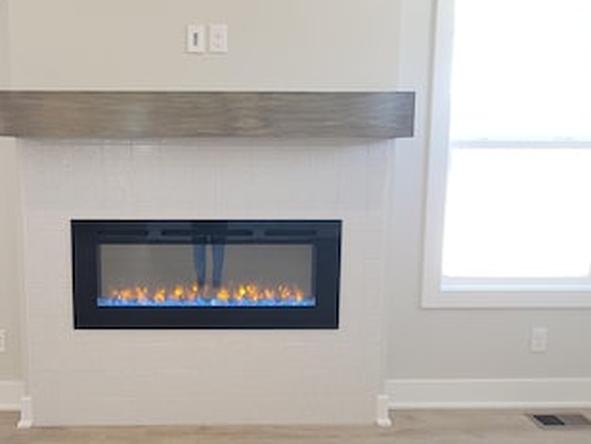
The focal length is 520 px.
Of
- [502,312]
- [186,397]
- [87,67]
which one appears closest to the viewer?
[87,67]

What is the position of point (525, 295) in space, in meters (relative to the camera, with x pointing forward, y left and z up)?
(2.75, -1.08, -0.35)

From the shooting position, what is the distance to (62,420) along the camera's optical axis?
2240 mm

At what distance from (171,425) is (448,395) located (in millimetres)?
1372

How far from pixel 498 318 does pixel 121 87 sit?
210 cm

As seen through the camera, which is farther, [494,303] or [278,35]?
[494,303]

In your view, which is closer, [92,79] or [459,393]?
[92,79]

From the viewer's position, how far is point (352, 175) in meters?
2.32

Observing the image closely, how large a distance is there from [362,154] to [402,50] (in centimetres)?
53

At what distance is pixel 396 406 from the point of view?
8.80 ft

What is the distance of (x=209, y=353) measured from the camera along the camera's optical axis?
2.34 meters

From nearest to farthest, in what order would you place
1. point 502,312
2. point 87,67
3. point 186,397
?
point 87,67, point 186,397, point 502,312

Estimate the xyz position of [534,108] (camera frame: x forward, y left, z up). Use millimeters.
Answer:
(2694, -1124, 556)

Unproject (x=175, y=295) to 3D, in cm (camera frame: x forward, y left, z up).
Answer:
(232, 56, -34)

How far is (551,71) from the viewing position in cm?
269

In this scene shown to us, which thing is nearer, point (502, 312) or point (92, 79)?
point (92, 79)

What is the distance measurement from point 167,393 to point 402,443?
3.43 feet

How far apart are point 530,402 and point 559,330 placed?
15.2 inches

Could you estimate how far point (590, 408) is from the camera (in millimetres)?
2829

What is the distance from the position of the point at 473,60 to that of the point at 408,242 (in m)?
0.91

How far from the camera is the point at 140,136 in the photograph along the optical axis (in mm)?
2023

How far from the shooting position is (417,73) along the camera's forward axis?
2.46 metres

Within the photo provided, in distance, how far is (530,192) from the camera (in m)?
2.76
